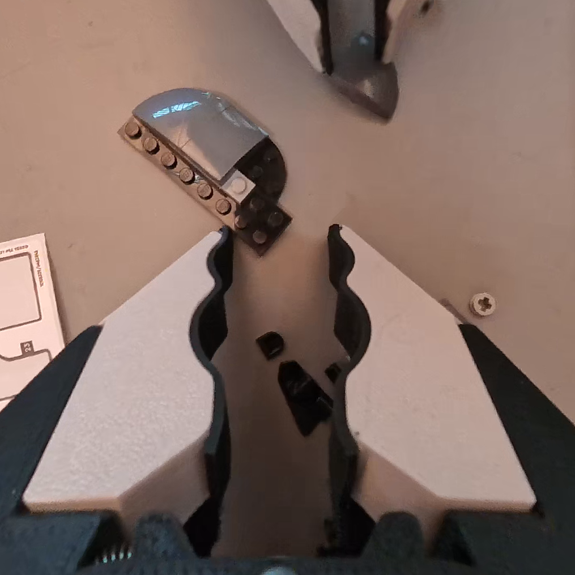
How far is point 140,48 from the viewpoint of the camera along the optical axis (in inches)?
6.22

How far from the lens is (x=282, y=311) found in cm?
15.3

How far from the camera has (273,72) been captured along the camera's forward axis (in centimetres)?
15.9

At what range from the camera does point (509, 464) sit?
0.068 meters

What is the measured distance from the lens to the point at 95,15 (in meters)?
0.158

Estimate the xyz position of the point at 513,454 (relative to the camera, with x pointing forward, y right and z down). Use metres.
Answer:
(0.069, 0.034, 0.025)

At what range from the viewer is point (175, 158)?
15.1cm

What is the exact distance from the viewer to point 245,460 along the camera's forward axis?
14.9 cm

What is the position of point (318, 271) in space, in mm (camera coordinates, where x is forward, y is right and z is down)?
(155, 10, -6)

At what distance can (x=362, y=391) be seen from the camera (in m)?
0.079

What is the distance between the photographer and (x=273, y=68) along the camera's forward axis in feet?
0.523

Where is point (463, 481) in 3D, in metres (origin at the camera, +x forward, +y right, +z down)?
(0.066, 0.025, 0.027)
